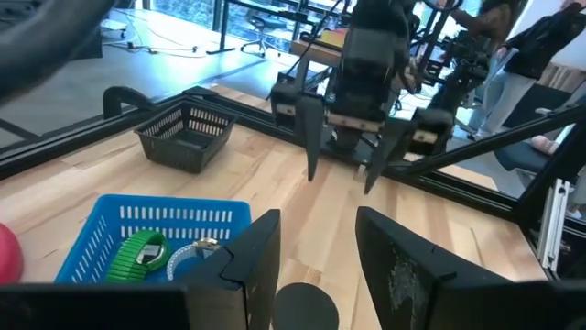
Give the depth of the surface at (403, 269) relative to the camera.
7.1 cm

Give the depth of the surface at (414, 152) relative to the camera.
32.1 cm

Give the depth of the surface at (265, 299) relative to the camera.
7.4 cm

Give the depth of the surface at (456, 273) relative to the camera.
6.0 cm

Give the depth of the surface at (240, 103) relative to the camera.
69.8 cm

